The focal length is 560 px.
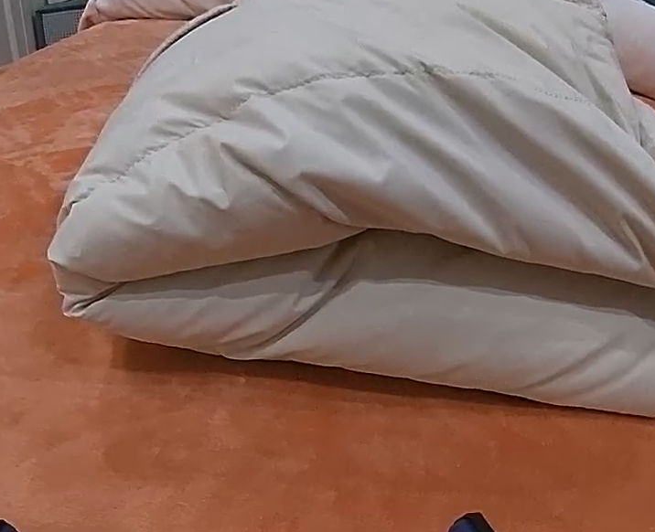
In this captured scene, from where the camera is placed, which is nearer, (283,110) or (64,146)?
(283,110)

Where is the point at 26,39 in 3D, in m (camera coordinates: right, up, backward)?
(-0.977, 0.830, -1.654)

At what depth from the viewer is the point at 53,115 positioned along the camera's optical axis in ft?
1.571

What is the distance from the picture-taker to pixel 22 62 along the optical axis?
703 millimetres

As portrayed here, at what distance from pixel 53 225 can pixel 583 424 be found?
11.35 inches

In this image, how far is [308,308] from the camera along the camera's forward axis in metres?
0.191

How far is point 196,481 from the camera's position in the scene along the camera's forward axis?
0.165 meters

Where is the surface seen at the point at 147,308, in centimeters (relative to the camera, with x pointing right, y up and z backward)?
(-5.9, -1.3, -18.0)

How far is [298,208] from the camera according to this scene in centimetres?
15.9

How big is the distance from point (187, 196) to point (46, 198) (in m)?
0.221

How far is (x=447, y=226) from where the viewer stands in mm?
166

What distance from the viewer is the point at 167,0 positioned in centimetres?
97.1

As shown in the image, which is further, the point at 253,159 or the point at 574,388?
the point at 574,388

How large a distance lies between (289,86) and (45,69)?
634mm

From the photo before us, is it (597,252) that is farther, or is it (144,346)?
(144,346)

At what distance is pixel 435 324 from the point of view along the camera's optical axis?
0.626ft

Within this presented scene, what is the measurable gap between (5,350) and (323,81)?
0.165m

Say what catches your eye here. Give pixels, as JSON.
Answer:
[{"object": "folded cream puffer coat", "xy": [381, 235]}]
